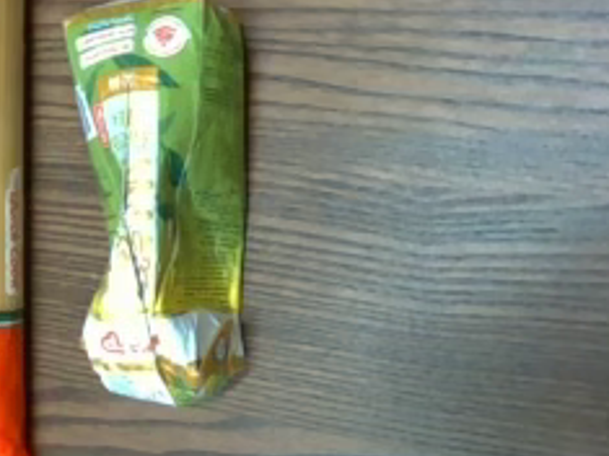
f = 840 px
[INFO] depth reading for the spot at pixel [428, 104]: 30cm
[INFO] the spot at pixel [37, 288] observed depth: 34cm
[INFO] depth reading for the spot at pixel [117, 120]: 27cm
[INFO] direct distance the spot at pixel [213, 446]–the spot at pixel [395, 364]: 8cm
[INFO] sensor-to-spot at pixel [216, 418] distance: 32cm
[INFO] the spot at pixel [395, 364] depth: 30cm
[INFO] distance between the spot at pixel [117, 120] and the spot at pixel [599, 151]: 15cm
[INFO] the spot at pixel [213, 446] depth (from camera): 32cm
